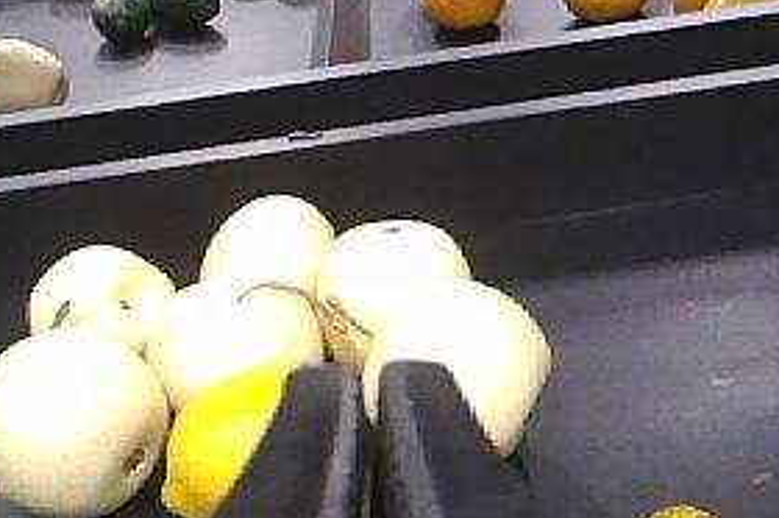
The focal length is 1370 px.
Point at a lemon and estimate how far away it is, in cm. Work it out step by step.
Location: (212, 441)
Opposite edges: (176, 513), (248, 369)
Apparent size = √((248 − 176)² + (513 − 369)²) = 161 px
Real size ≈ 6.7 cm
Distance from the camera = focal length × real size ÷ apparent size = 1370 × 6.7 ÷ 161 = 57.0 cm
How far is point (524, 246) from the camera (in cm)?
82.2
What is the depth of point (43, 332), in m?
0.687
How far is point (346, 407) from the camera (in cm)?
10.6
